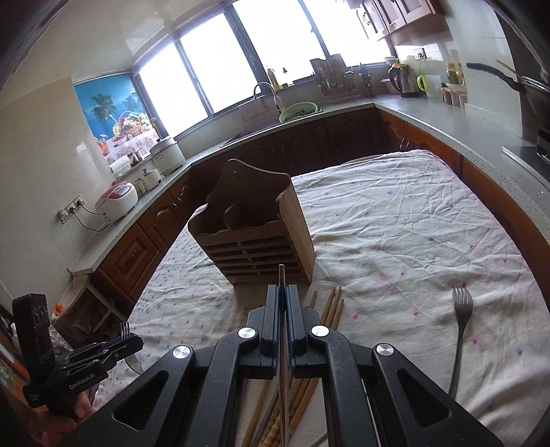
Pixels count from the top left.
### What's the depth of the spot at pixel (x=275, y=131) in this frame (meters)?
I'd estimate 1.285 m.

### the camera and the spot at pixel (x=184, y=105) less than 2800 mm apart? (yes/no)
Yes.

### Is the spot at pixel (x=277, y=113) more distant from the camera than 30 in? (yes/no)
Yes.

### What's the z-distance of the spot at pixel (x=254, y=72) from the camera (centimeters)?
Approximately 158.8 cm.

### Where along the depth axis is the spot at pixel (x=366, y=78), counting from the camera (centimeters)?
The camera is 117.5 cm from the spot at pixel (x=366, y=78).

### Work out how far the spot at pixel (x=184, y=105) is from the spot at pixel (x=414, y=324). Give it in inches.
Just about 102.2 in.

